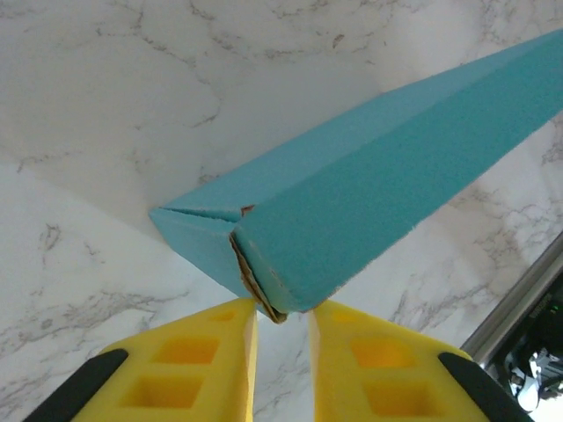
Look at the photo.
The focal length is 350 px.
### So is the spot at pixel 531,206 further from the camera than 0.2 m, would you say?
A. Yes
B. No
A

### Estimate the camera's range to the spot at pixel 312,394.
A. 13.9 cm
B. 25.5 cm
B

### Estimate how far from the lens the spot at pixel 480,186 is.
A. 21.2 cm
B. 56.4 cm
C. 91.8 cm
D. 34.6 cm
D

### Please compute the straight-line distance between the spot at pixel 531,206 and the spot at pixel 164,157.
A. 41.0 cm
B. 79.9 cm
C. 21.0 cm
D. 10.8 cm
A

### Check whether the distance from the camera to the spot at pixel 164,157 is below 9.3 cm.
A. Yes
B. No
B

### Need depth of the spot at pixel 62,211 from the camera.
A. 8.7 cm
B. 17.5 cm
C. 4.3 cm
B

